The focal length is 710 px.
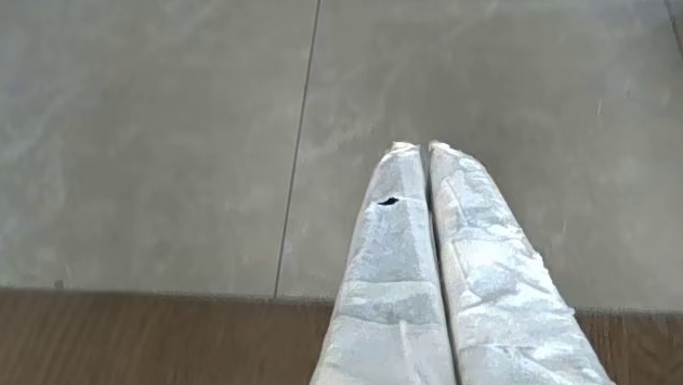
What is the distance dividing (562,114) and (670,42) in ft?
0.854

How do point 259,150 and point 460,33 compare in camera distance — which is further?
point 460,33

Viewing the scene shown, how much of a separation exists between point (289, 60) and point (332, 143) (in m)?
0.197

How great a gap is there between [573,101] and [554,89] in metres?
0.036

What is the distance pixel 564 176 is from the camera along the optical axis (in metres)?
0.994

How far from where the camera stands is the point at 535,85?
110.4 centimetres

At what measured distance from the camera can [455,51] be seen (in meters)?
1.160

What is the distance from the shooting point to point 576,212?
0.956 m

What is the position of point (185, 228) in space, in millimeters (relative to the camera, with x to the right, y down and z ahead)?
(-212, 50, 967)

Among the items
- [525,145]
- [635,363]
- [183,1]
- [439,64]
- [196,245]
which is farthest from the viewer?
[183,1]

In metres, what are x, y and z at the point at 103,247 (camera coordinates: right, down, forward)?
(-0.319, 0.075, 0.952)

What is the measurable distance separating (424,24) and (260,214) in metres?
0.466

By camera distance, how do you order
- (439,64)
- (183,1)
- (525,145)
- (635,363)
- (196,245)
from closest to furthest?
1. (635,363)
2. (196,245)
3. (525,145)
4. (439,64)
5. (183,1)

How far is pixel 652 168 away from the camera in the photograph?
0.994 m

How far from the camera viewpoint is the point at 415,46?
1.172 m

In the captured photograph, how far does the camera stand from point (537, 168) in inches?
39.52

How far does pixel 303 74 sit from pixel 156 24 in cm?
29.2

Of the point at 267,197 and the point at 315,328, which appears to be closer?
the point at 315,328

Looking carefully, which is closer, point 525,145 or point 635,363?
point 635,363

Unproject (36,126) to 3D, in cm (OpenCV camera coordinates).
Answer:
(-46.8, -10.0, 109.3)

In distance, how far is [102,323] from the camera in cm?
88.3

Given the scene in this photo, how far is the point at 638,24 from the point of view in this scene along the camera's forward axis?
118.2 centimetres

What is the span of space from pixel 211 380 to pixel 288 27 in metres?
0.631
